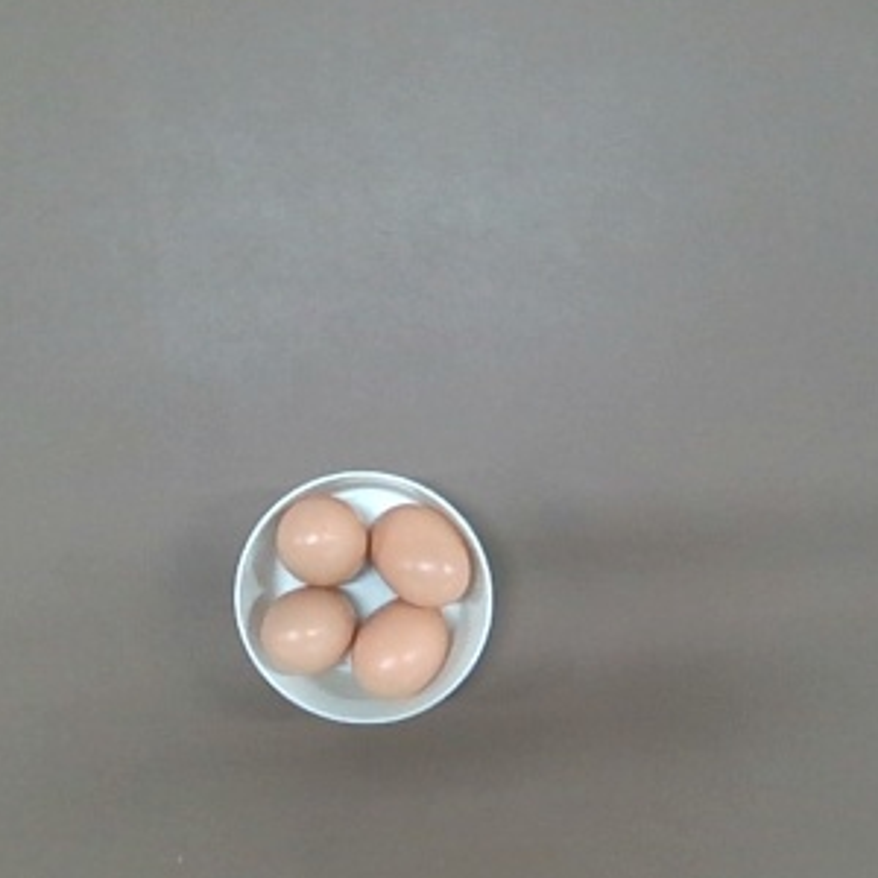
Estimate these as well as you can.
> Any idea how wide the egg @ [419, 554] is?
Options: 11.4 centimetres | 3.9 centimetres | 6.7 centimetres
3.9 centimetres
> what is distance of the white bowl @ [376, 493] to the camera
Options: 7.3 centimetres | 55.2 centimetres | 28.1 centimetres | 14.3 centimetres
55.2 centimetres
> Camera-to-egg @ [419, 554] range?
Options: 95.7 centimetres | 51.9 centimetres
51.9 centimetres
